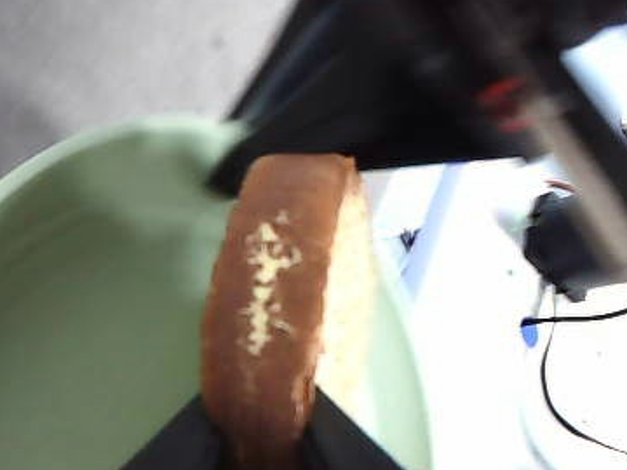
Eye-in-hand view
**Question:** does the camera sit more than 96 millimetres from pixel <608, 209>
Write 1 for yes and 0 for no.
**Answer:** 1

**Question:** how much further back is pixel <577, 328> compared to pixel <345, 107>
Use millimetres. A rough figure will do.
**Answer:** 327 millimetres

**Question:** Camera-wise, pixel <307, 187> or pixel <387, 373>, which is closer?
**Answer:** pixel <307, 187>

